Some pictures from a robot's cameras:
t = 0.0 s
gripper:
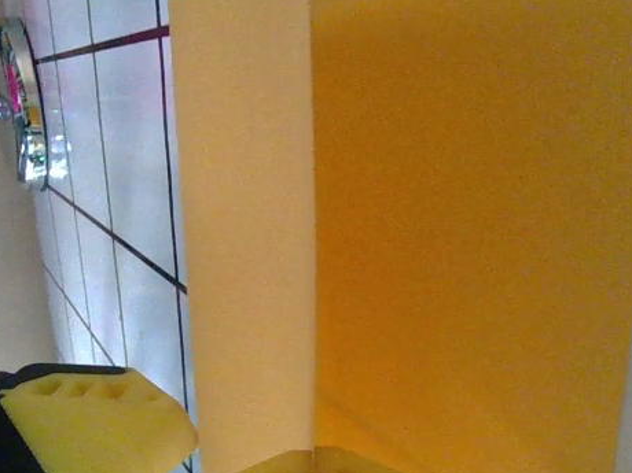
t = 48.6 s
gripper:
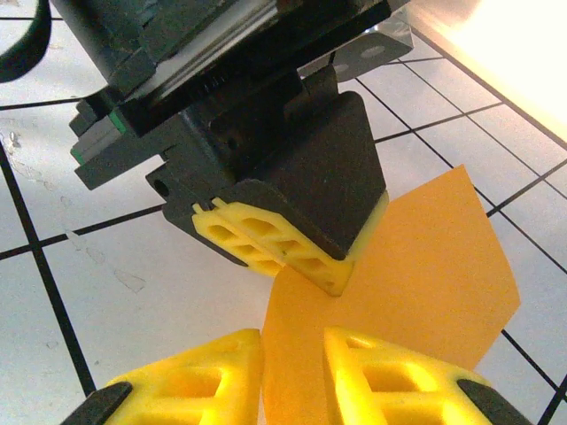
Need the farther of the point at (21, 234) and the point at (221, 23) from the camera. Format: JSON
{"result": "point at (21, 234)"}

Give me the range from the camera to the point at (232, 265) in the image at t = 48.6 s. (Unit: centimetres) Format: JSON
{"result_cm": 18.2}

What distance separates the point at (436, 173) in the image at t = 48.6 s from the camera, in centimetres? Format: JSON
{"result_cm": 29.1}

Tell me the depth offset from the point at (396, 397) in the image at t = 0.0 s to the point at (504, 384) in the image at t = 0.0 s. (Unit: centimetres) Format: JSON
{"result_cm": -2.5}

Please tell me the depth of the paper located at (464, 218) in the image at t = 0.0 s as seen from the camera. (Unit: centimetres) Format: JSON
{"result_cm": 9.9}

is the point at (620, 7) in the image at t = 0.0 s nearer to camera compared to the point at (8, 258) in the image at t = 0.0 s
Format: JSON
{"result": true}

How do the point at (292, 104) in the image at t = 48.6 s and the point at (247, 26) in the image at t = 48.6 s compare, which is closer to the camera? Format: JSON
{"result": "point at (247, 26) in the image at t = 48.6 s"}

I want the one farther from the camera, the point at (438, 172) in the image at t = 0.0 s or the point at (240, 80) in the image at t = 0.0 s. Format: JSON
{"result": "point at (240, 80) in the image at t = 0.0 s"}

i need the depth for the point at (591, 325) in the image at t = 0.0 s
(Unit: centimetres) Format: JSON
{"result_cm": 8.2}

